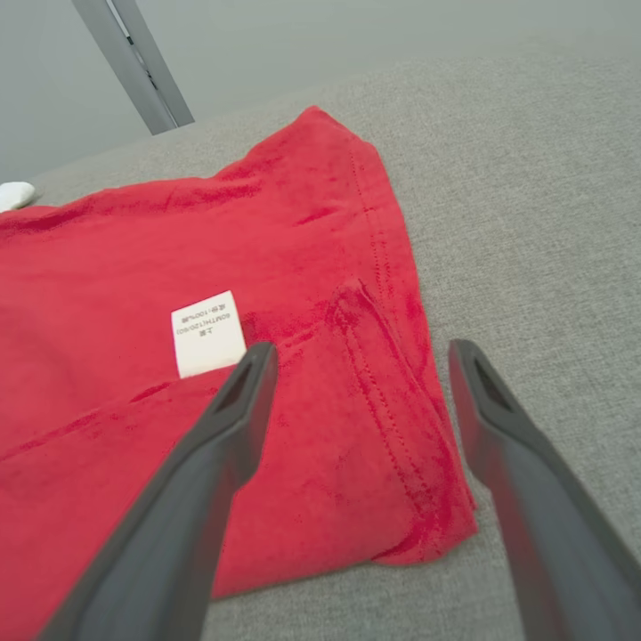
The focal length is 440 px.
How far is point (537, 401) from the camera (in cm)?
15.0
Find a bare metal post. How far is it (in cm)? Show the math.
Pixel: (133, 62)
Edge pixels: (114, 71), (157, 45)
Span in the image = sqrt((157 - 114)^2 + (71 - 45)^2) = 50 px
Physical span: about 7.4 cm
Distance = focal length * physical span / span in the image = 440 * 7.4 / 50 = 65.1 cm
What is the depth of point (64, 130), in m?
0.667
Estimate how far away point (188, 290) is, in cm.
21.8
